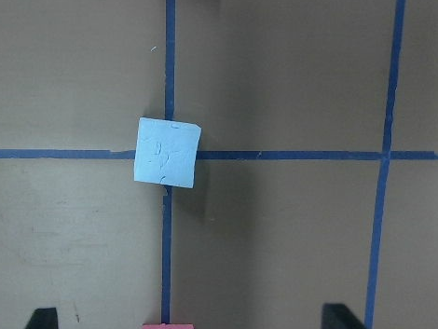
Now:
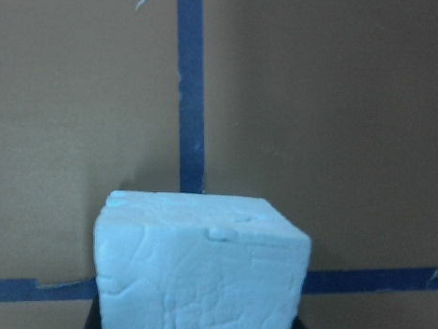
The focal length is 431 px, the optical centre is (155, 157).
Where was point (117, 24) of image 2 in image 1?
[141, 42]
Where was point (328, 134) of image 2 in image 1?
[238, 96]
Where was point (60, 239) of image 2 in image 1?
[111, 142]
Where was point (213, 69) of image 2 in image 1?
[185, 64]
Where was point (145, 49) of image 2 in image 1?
[154, 54]
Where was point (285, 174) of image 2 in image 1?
[217, 115]
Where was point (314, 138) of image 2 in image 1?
[231, 98]
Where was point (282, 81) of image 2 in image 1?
[217, 71]
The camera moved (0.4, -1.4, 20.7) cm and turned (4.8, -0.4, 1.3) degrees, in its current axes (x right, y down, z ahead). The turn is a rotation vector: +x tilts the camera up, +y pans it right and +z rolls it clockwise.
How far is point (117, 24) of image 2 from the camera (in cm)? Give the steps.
In image 1: (141, 42)
Lens distortion: small
With the camera's turn undone = (141, 42) rotated by (-4.8, 0.4, -1.3) degrees = (142, 80)
Disparity in y = 80 − 24 = 56 px
Pixels from centre = 80 − 157 = -77 px
Depth = (focal length × move down − pixels from centre × move ahead) ÷ disparity = (431 × (-1.4) − (-77) × 20.7) ÷ 56 = (-603.4 − (-1593.9)) ÷ 56 = 990.5 ÷ 56 = 17.7 cm
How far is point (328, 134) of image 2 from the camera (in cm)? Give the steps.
In image 1: (238, 96)
Lens distortion: small
With the camera's turn undone = (238, 96) rotated by (-4.8, 0.4, -1.3) degrees = (239, 131)
Disparity in x = 239 − 328 = -89 px
Pixels from centre = 239 − 155 = 84 px
Depth = (focal length × move right − pixels from centre × move ahead) ÷ disparity = (431 × 0.4 − 84 × 20.7) ÷ (-89) = (172.4 − 1738.8) ÷ (-89) = -1566.4 ÷ (-89) = 17.6 cm
